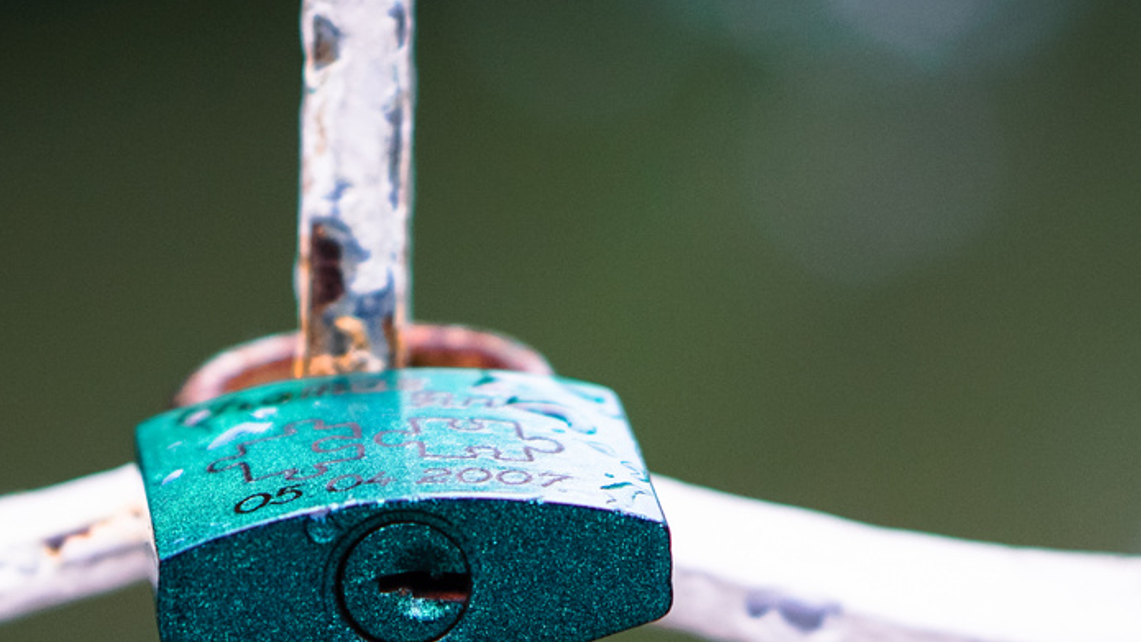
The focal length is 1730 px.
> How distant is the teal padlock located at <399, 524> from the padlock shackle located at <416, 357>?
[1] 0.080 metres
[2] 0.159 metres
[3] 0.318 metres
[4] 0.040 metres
4
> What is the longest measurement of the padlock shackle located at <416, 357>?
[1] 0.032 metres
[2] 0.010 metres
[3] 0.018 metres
1
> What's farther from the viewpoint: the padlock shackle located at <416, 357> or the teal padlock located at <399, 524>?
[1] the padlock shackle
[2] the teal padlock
1
